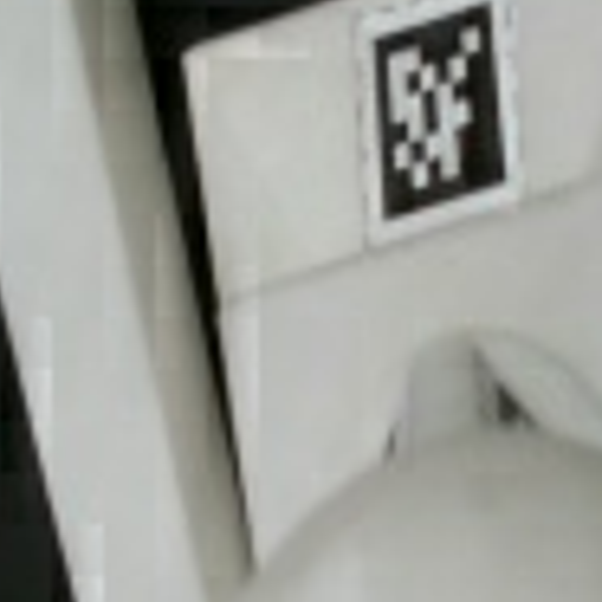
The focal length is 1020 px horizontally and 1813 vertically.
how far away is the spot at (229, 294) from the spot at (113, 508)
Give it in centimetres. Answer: 3.0cm
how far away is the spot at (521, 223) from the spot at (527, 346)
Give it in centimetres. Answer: 0.9cm
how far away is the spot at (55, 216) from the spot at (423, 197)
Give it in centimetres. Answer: 5.9cm
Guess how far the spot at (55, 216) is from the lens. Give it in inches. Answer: 6.6in
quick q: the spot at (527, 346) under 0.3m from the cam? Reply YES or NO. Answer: YES
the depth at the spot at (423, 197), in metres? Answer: 0.170m
